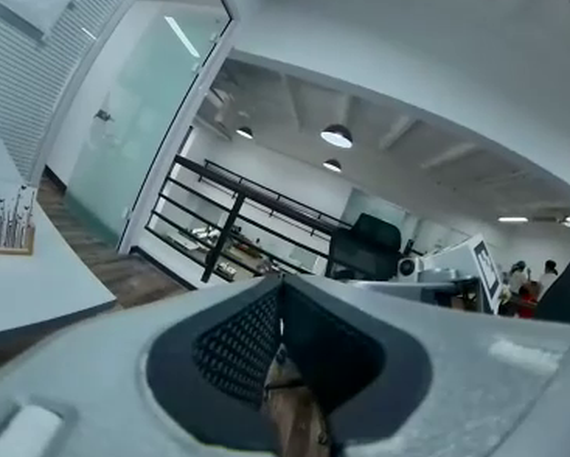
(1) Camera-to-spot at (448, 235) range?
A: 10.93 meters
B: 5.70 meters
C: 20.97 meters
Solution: B
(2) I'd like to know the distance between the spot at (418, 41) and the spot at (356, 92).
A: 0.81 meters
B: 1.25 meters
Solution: A
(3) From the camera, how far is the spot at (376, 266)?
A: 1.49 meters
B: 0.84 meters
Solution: A
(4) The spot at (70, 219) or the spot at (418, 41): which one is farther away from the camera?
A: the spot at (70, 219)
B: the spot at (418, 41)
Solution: A
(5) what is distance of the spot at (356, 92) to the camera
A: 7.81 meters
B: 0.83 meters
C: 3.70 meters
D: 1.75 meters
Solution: D
